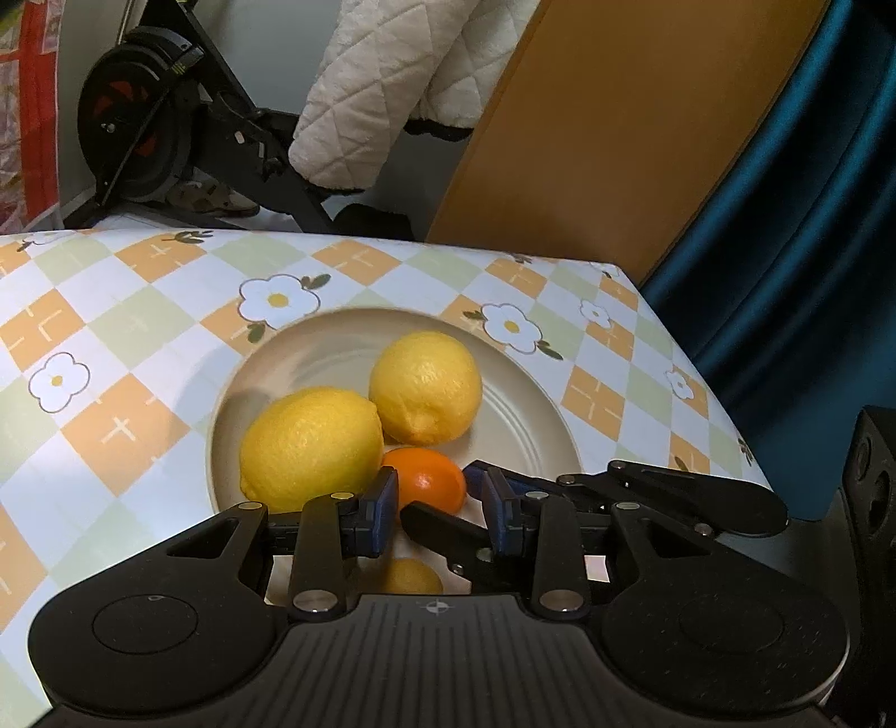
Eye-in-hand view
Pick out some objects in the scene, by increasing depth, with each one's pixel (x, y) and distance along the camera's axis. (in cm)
1. yellow lemon: [309, 443], 15.2 cm
2. yellow lemon: [401, 575], 15.9 cm
3. yellow lemon: [425, 389], 18.9 cm
4. beige plate: [517, 427], 25.7 cm
5. brown wooden panel: [607, 129], 41.1 cm
6. white quilted blanket: [385, 64], 47.3 cm
7. black exercise machine: [163, 103], 65.9 cm

